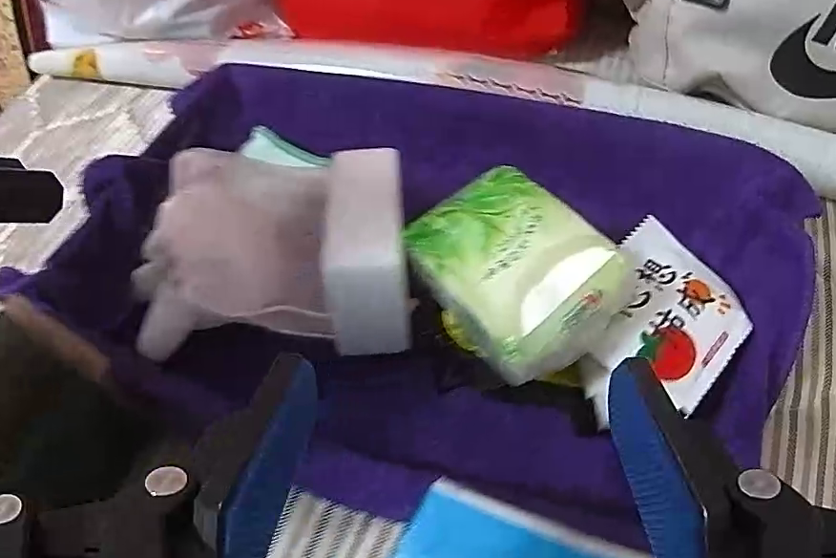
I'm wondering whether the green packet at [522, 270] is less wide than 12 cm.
yes

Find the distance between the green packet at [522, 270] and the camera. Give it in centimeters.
19.5 cm

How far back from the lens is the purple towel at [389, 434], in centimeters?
22.3 cm

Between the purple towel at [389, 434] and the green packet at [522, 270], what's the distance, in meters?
0.089 m

